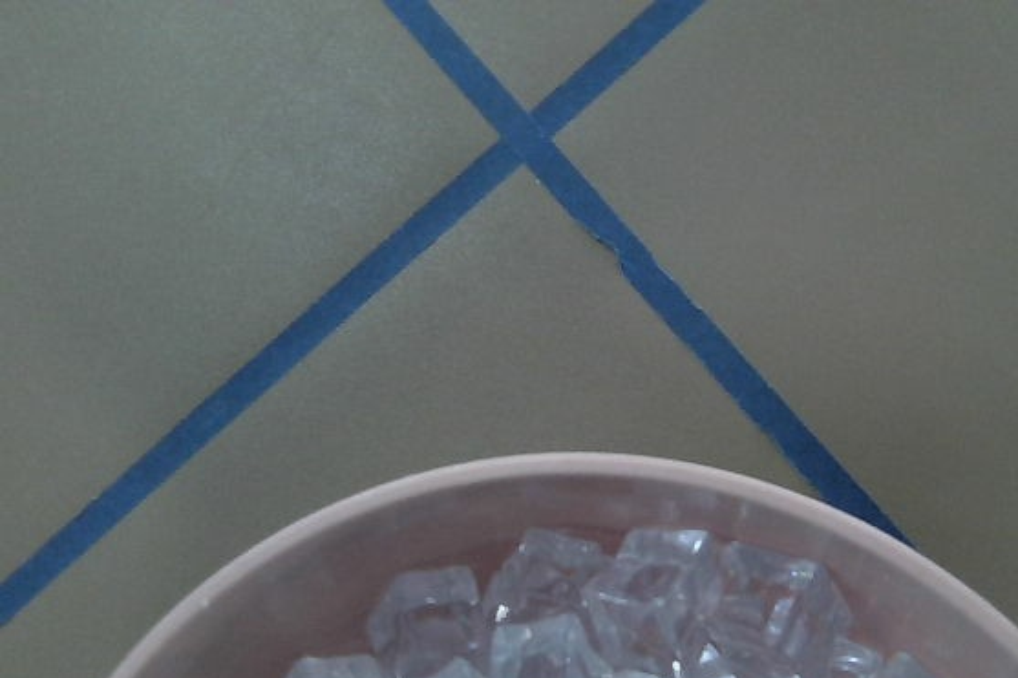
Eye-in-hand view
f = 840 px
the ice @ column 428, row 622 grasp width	3 centimetres
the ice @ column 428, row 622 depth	19 centimetres
